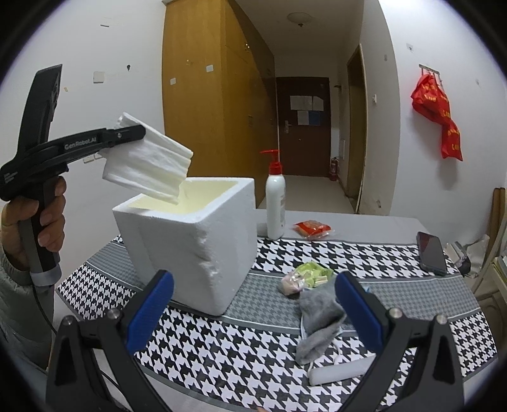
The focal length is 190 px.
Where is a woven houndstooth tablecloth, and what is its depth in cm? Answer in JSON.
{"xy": [364, 254], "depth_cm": 36.7}
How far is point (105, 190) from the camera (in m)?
0.998
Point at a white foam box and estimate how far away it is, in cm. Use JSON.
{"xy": [193, 250], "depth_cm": 20.9}
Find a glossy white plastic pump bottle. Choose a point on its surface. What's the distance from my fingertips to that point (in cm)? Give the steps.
Where the fingertips would meet: pixel (255, 269), depth ≈ 12.9 cm
Glossy white plastic pump bottle: pixel (275, 202), depth ≈ 40.9 cm
Ahead = object depth - fingertip depth = 40.9 - 12.9 = 28.0 cm
Right of the fingertips ≈ 4.4 cm
Down from the fingertips ≈ -6.4 cm
Distance = √(ahead² + right² + down²) = √(28.0² + 4.4² + (-6.4)²) = 29.1 cm
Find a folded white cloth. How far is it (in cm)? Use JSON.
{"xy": [149, 164], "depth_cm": 21.1}
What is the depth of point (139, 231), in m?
0.230
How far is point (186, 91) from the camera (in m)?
1.290
